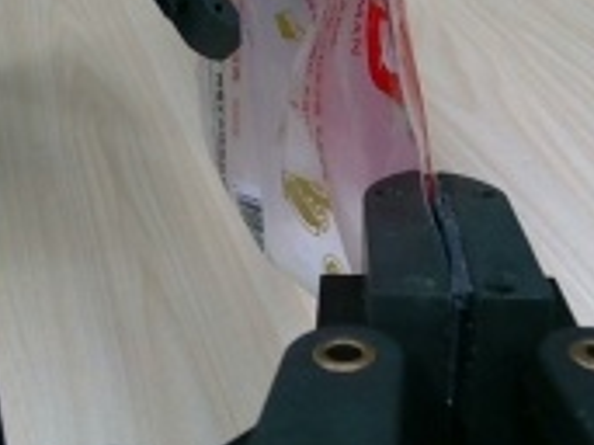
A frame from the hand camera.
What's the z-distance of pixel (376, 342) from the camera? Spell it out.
seven centimetres
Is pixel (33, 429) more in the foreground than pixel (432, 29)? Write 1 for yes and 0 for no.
1
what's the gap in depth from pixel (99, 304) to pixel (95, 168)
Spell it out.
five centimetres
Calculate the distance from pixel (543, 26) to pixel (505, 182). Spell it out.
eleven centimetres
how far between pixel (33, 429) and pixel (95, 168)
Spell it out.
thirteen centimetres
